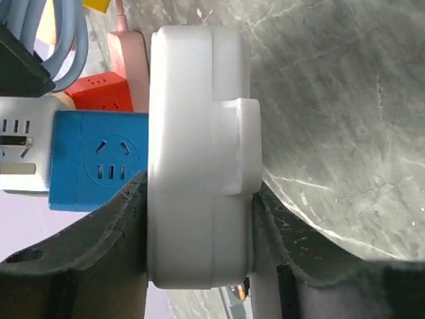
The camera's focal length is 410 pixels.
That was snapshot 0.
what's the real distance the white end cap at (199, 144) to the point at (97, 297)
5.4 cm
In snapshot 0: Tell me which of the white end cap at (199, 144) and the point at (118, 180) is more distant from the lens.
the point at (118, 180)
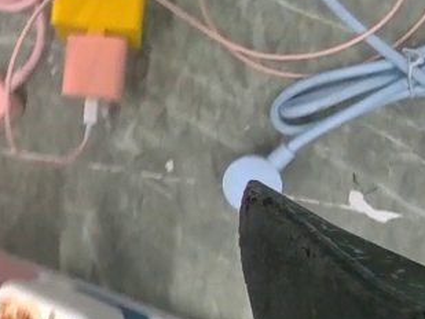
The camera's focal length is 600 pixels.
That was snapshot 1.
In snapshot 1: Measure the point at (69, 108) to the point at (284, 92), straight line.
16.1 cm
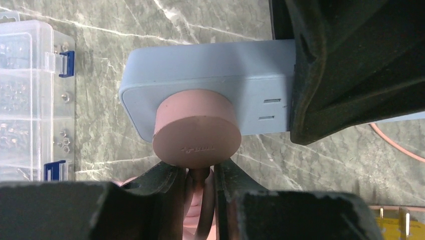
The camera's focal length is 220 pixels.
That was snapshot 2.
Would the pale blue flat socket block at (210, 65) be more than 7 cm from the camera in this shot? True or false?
true
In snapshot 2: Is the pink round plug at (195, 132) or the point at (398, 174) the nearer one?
the pink round plug at (195, 132)
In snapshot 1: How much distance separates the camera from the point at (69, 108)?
45.2 cm
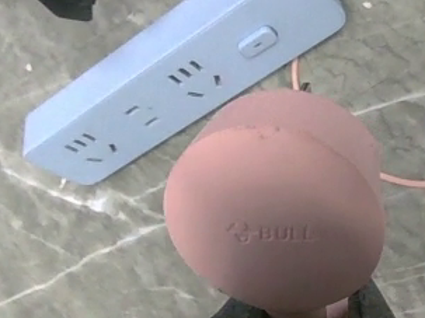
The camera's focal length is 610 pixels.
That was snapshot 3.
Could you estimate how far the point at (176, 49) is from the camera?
27.8 cm
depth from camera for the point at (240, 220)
9.4 cm
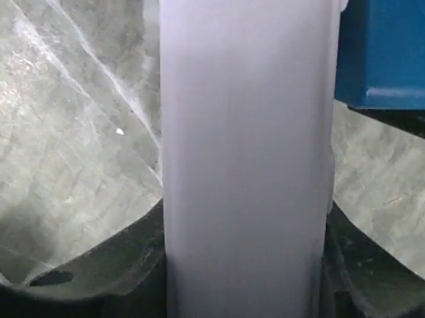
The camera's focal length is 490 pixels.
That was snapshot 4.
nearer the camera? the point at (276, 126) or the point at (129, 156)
the point at (276, 126)
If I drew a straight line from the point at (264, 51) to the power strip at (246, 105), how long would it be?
0.9 cm
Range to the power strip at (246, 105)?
8.0 cm
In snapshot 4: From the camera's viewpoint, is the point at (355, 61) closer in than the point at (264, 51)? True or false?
false
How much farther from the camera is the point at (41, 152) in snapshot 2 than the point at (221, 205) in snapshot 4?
13.8 cm
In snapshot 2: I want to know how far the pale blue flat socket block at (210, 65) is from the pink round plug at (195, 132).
2.8 cm
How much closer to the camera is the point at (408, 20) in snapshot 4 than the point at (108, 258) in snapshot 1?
33.9 cm
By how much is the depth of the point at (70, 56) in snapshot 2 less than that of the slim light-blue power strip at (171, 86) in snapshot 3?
7.4 cm
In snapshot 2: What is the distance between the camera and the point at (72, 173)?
25.8 cm
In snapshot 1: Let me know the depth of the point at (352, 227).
41.1 cm
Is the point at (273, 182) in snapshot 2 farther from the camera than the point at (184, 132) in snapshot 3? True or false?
false
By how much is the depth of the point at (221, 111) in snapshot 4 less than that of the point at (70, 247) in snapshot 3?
28.8 cm
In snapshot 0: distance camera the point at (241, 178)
11.3 cm
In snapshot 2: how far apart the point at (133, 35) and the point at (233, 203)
24.1 cm
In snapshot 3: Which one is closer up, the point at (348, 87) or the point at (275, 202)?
the point at (275, 202)
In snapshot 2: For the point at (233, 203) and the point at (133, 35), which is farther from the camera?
the point at (133, 35)
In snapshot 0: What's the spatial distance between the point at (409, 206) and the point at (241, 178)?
11.5 cm
